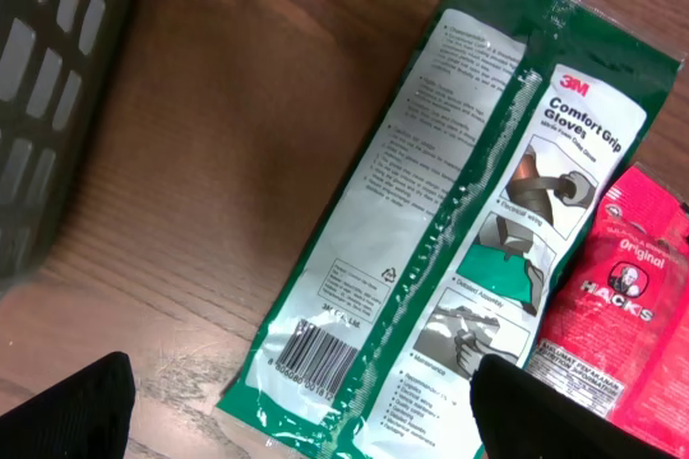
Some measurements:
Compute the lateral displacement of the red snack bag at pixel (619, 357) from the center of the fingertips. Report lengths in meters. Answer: Right by 0.165 meters.
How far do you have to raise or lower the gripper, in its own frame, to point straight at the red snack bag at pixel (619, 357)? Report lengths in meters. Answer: Down by 0.079 meters.
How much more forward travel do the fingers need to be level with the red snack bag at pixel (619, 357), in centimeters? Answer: Around 9.0 centimeters.
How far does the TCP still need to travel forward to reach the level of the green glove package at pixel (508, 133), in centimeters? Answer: Around 15.5 centimeters.
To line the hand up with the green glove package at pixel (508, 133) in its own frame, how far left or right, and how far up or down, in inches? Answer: Right by 4.5 inches and up by 0.8 inches.
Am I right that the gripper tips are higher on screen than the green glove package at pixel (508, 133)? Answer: No.
